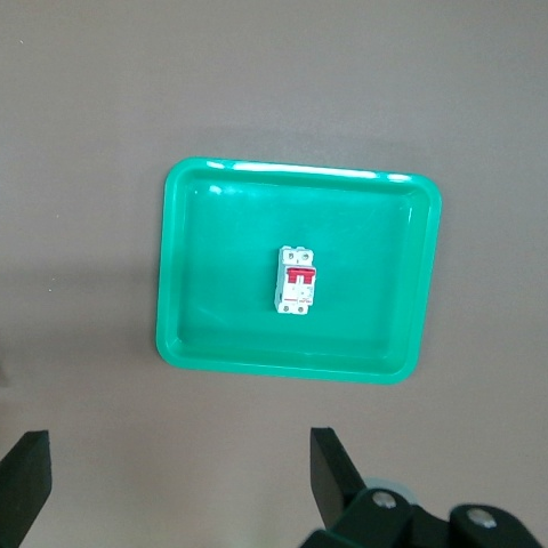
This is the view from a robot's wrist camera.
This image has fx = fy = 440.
**Question:** Along the gripper's forward direction, how far do the fingertips have left to the circuit breaker?
1: 42 mm 2: 340 mm 3: 169 mm 4: 84 mm
**Answer:** 2

**Question:** How much do the fingers need to go left or right to get in line with the green tray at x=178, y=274?
1: left: 24 mm 2: right: 24 mm
**Answer:** 1

**Question:** Camera-to-green tray range?
1: 1188 mm 2: 2505 mm 3: 564 mm
**Answer:** 3

**Question:** Give me the side offset to the circuit breaker, measured from the fingertips.
1: left: 112 mm 2: right: 112 mm
**Answer:** 2

**Question:** How much should the hand move up or down, in its own frame, to line up with the circuit breaker? Measure in millimeters.
**Answer:** Up: 15 mm.

**Question:** In the end effector frame, what up/down move lines me up with the green tray? Measure in millimeters.
**Answer:** Up: 15 mm.

